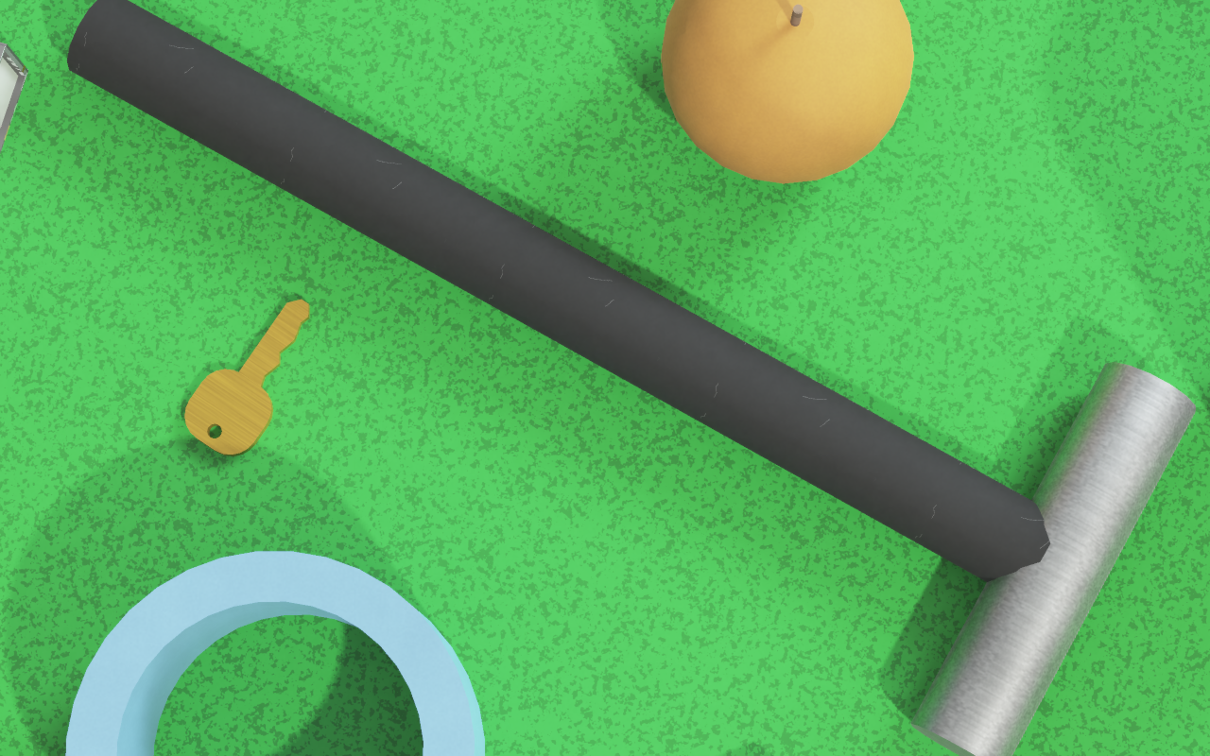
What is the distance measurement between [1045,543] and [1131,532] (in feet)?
0.090

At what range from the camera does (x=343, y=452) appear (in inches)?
25.75

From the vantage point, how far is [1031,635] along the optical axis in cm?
61.9

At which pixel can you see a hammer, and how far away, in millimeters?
(705,371), 632 millimeters

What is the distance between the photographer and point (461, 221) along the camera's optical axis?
25.14 inches

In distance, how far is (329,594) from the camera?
60.0 centimetres

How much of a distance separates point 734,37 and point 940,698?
0.178 metres

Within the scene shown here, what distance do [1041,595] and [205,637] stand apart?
0.715 feet

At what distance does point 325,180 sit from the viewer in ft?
2.107

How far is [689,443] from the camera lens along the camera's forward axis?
2.146ft

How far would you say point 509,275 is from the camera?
63.7cm

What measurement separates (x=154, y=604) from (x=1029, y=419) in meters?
0.239

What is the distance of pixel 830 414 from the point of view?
2.068 feet

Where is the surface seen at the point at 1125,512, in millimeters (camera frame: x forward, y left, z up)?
(626, -136, -35)

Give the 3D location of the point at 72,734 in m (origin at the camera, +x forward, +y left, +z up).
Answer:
(0.594, 0.132, -0.088)

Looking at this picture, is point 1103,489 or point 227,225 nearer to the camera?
point 1103,489

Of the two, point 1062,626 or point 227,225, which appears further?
point 227,225

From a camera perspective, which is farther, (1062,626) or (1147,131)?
(1147,131)
